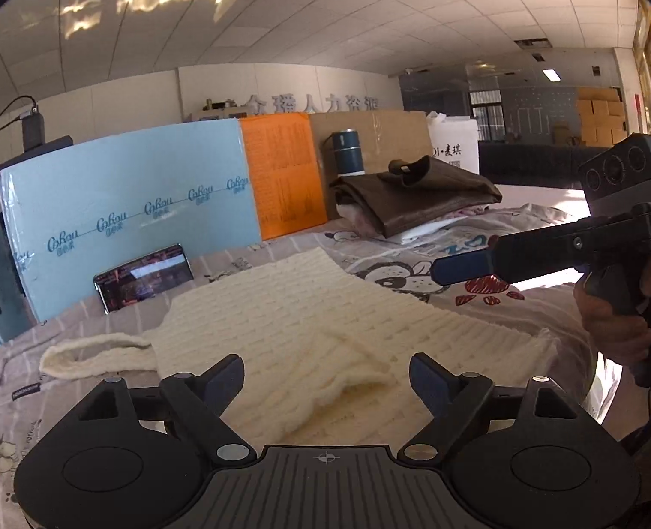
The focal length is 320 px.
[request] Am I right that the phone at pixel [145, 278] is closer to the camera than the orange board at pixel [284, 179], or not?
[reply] Yes.
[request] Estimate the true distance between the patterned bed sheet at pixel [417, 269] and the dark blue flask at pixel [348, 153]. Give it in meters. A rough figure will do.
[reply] 0.43 m.
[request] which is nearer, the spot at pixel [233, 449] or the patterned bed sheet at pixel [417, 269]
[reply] The spot at pixel [233, 449].
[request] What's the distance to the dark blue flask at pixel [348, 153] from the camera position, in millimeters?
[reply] 716 mm.
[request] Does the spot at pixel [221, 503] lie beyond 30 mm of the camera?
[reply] Yes.
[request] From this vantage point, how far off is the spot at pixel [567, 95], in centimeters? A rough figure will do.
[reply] 406 cm.
